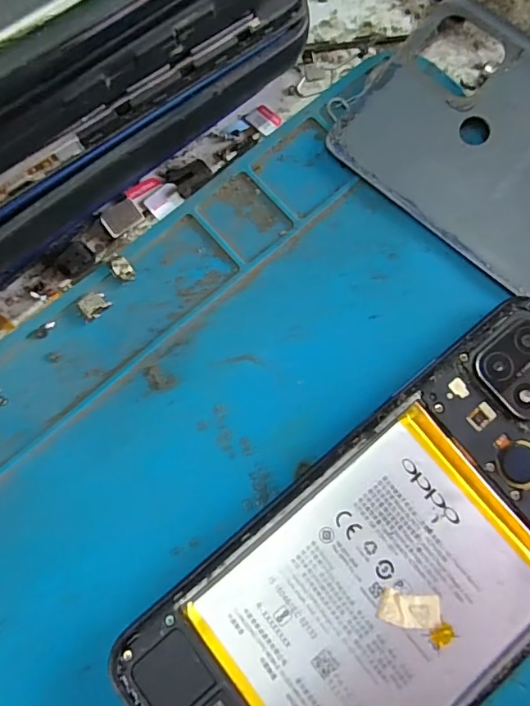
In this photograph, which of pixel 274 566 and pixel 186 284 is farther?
pixel 186 284

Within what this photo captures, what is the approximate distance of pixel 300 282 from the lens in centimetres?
15.3

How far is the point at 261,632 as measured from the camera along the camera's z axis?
0.127 meters

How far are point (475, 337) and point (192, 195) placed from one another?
10.4 centimetres

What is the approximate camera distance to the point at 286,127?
6.46 inches

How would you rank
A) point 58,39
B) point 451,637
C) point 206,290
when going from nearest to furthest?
point 58,39 → point 451,637 → point 206,290

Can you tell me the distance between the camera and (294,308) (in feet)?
0.497

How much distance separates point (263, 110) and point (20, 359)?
11.7cm

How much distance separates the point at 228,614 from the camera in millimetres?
128

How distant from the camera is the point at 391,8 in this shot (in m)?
0.173

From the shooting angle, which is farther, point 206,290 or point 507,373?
point 206,290

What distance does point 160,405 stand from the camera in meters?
0.149

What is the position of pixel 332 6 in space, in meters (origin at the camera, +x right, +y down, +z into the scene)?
(0.026, -0.132, 0.175)

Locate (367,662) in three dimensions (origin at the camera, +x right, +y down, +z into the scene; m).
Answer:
(0.027, 0.081, 0.123)

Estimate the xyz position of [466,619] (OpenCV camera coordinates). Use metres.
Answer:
(0.054, 0.071, 0.123)

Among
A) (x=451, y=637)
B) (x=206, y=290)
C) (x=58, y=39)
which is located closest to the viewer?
(x=58, y=39)

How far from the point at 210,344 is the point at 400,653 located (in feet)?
0.333

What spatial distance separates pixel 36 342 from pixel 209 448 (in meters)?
0.064

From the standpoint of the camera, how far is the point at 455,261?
0.149m

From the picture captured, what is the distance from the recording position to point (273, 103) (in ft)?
0.553

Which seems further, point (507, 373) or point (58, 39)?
point (507, 373)
